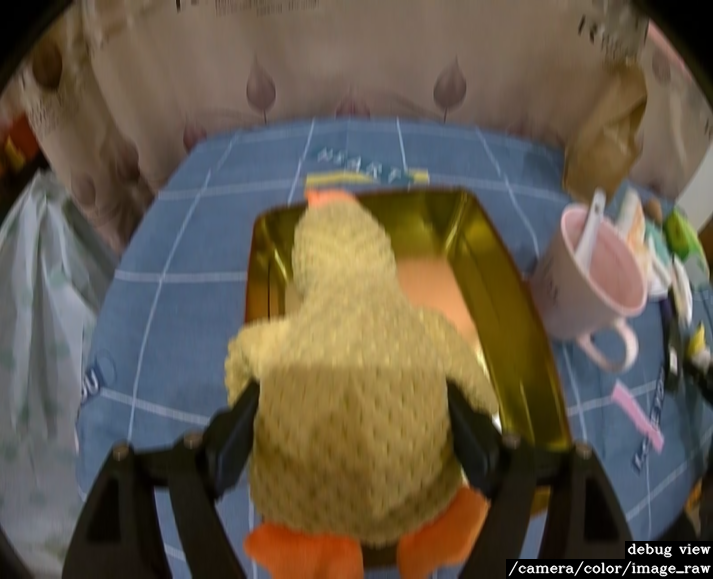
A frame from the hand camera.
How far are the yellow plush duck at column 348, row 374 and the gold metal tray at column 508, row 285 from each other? 0.140 metres
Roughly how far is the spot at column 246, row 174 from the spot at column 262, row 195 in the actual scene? 0.055 metres
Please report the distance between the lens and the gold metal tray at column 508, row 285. 0.165 metres
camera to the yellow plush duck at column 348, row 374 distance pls 0.085 metres
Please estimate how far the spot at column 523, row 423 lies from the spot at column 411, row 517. 0.121 metres
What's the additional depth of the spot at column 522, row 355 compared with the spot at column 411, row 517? 0.083 metres
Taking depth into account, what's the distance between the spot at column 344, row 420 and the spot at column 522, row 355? 0.141 metres
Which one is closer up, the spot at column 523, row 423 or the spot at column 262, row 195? the spot at column 523, row 423
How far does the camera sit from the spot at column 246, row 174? 0.289 metres
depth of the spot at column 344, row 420 0.079 metres
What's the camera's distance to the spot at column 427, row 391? 0.089 metres
